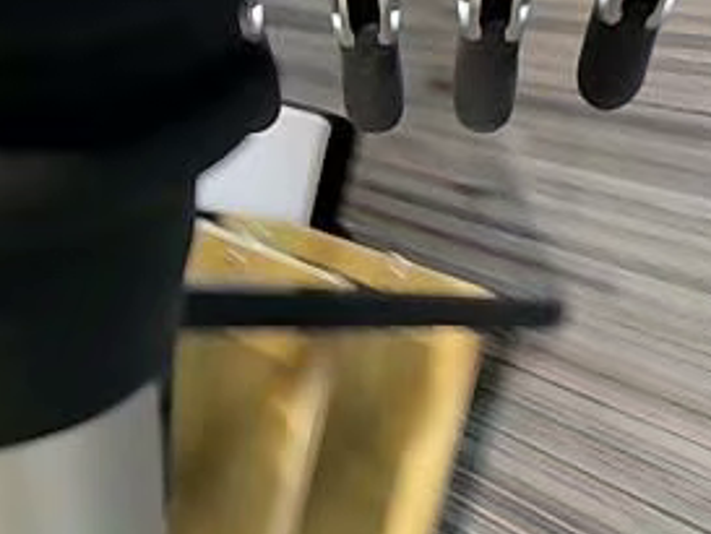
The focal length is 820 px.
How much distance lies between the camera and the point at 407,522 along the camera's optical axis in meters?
0.645

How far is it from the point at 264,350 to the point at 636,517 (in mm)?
336

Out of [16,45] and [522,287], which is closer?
[16,45]

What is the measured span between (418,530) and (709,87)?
16.07 inches

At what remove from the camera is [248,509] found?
1.620 feet

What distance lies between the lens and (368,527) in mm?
649

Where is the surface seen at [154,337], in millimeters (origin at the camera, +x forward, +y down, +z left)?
(67, 6, 17)

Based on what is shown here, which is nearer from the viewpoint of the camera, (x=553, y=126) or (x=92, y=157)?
(x=92, y=157)

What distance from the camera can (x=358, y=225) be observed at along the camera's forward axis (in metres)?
0.812

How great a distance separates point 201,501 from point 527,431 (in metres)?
0.299

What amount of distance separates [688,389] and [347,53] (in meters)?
0.532

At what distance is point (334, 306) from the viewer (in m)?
0.458

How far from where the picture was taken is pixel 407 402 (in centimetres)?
63.8

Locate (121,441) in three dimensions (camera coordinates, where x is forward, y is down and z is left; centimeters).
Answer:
(6.9, 1.5, 2.0)

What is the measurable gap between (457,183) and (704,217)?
214 mm

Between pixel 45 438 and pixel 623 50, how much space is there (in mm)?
147

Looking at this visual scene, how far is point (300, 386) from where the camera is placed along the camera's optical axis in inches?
19.03

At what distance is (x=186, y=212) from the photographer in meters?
0.064

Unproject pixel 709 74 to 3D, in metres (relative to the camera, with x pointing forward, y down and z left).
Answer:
(0.625, -0.145, -0.267)

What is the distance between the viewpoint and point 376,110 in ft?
0.606

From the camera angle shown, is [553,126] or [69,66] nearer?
[69,66]
